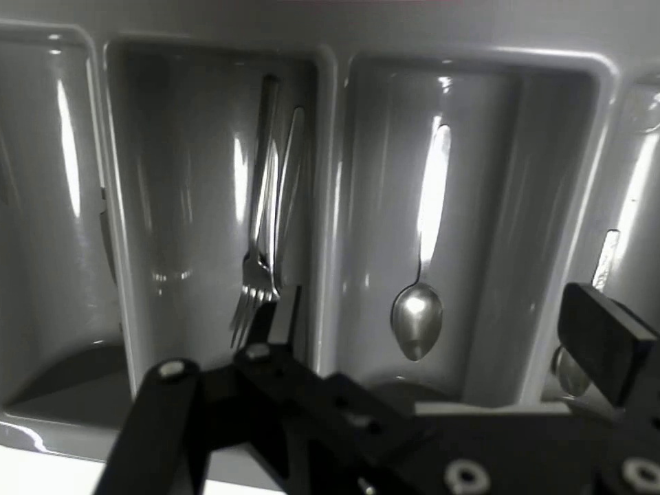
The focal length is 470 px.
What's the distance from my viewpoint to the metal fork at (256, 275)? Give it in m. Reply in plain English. The metal fork at (256, 275) has a depth from the camera of 0.373 m.
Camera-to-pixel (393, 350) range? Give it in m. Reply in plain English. The distance from the camera to pixel (393, 350) comes out to 0.383 m.
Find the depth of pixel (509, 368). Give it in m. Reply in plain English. Pixel (509, 368) sits 0.306 m from the camera.
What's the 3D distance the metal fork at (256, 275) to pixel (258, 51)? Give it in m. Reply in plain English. As the crow flies, the metal fork at (256, 275) to pixel (258, 51) is 0.187 m.
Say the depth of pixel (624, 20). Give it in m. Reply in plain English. The distance between the lens and pixel (624, 20) is 0.199 m.
